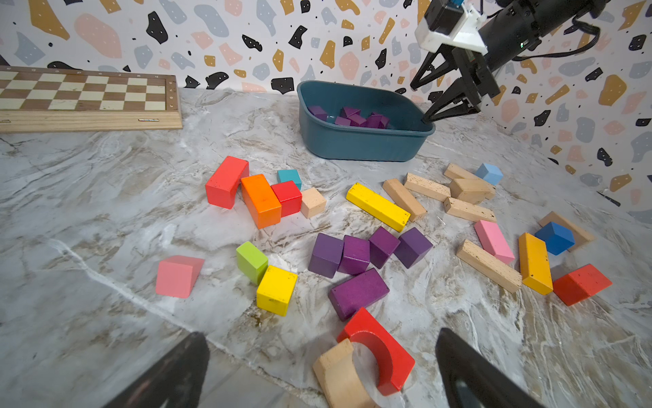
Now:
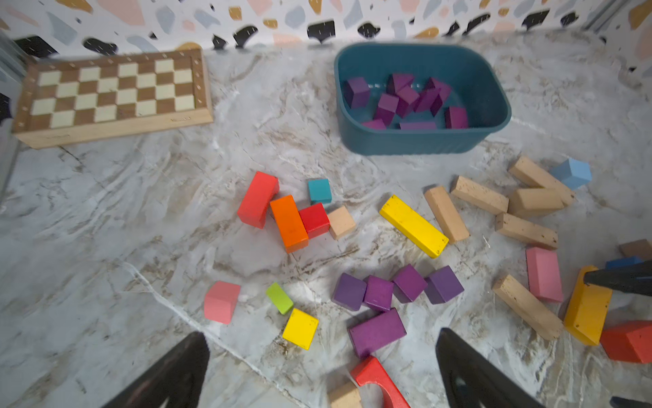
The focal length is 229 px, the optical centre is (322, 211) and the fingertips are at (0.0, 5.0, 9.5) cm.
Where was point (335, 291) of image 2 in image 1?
[311, 259]
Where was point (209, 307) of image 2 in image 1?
[162, 281]
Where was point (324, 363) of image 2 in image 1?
[306, 332]
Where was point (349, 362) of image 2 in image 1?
[334, 329]
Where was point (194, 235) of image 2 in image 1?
[151, 214]
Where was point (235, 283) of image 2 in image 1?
[197, 257]
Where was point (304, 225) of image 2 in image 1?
[277, 197]
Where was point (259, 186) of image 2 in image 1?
[230, 166]
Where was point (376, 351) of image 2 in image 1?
[362, 307]
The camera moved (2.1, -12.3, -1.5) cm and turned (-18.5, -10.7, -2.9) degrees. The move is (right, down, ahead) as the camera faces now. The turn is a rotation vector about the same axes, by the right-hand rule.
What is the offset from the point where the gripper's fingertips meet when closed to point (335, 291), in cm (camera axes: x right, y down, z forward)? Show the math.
In image 1: (311, 259)
Lens distortion: small
Corrected for the turn = (311, 259) rotated by (18.5, 10.7, 2.9) degrees = (354, 185)
Shift in y = 185 - 291 = -106 px
Pixels from centre = 185 - 211 = -26 px
Depth = (focal length * move down - pixels from centre * move ahead) / shift = (229 * (-12.3) - (-26) * (-1.5)) / (-106) = (-2816.7 - 39) / (-106) = -2855.7 / (-106) = 26.9 cm
Right of the camera ~ 1.5 cm
Down from the camera ~ 8.8 cm
From the fingertips = (right, down, depth) - fingertips = (1.5, 8.8, 26.9) - (0.0, 5.0, 9.5) = (1.5, 3.8, 17.4) cm
Is that point where the fingertips would close? no
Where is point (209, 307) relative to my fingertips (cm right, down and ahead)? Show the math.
In image 1: (162, 281)
Lens distortion: small
Corrected for the turn = (162, 281) rotated by (18.5, 10.7, 2.9) degrees = (222, 196)
Shift in y = 196 - 307 = -111 px
Pixels from centre = 196 - 211 = -15 px
Depth = (focal length * move down - pixels from centre * move ahead) / shift = (229 * (-12.3) - (-15) * (-1.5)) / (-111) = (-2816.7 - 22.5) / (-111) = -2839.2 / (-111) = 25.6 cm
Right of the camera ~ -12.6 cm
Down from the camera ~ 10.0 cm
From the fingertips = (right, down, depth) - fingertips = (-12.6, 10.0, 25.6) - (0.0, 5.0, 9.5) = (-12.6, 5.0, 16.1) cm
Is that point where the fingertips would close? no
